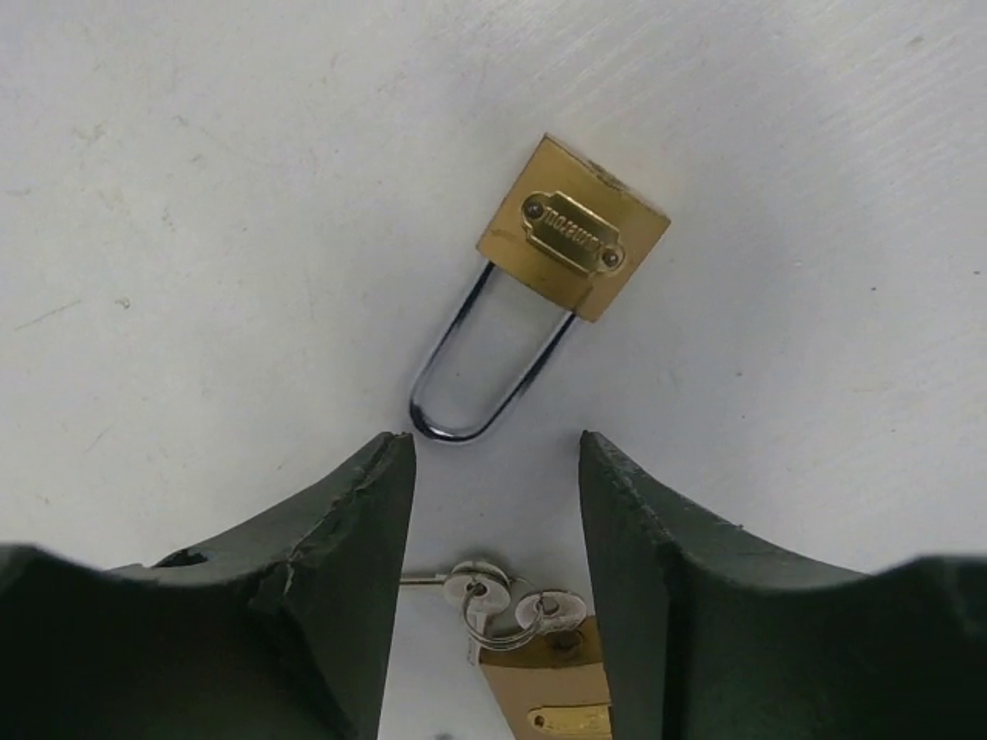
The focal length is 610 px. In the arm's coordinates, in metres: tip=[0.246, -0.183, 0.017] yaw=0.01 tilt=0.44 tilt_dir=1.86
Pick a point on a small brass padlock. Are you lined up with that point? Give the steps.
Small brass padlock: at (549, 689)
Going straight down, the gripper lands at: (497, 437)
Error right in the image ≈ 0.017 m
Error up in the image ≈ -0.075 m
Image right, in the arm's axes = (cos(yaw), sin(yaw)) = (cos(0.01), sin(0.01)) = (1.000, 0.010)
Image up, in the arm's axes = (-sin(yaw), cos(yaw)) = (-0.010, 1.000)
Move = error right * image right + error up * image up = 0.017 * (1.000, 0.010) + (-0.075) * (-0.010, 1.000) = (0.018, -0.075) m
Target = tip + move = (0.246, -0.183) + (0.018, -0.075) = (0.264, -0.258) m
Distance to move = sqrt(0.018^2 + (-0.075)^2) = 0.077 m
Lined up (within 0.02 m)? 0.077 >= 0.02, so no
